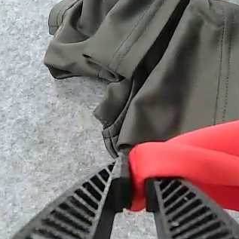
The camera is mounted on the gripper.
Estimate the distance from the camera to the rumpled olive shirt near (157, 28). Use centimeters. 23.8 centimeters
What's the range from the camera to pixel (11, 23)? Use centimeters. 34.5 centimeters
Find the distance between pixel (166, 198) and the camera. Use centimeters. 10.8 centimeters
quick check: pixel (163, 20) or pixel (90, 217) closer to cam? pixel (90, 217)
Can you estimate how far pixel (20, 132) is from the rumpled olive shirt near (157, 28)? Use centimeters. 13.6 centimeters
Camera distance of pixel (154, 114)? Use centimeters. 22.5 centimeters
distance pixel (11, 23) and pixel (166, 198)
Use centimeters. 29.1 centimeters
